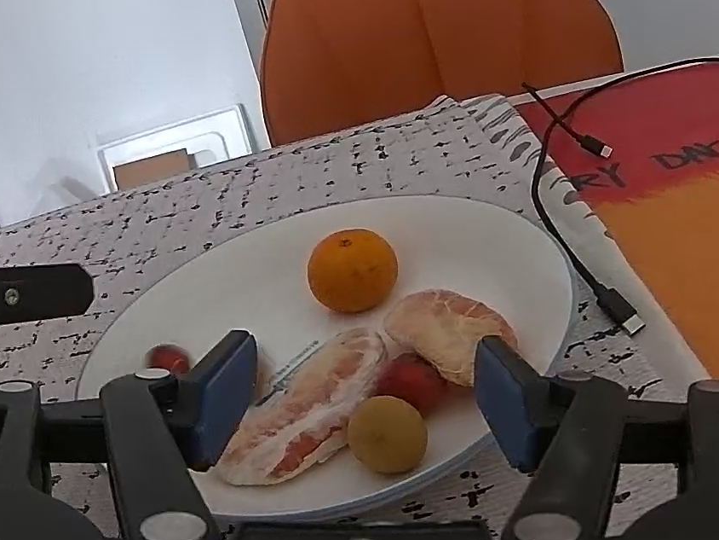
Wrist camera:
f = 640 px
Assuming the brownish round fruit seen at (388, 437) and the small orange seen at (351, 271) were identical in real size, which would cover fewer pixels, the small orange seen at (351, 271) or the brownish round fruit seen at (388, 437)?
The small orange
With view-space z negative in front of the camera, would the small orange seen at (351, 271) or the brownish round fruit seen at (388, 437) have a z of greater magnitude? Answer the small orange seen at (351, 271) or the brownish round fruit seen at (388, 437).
The small orange
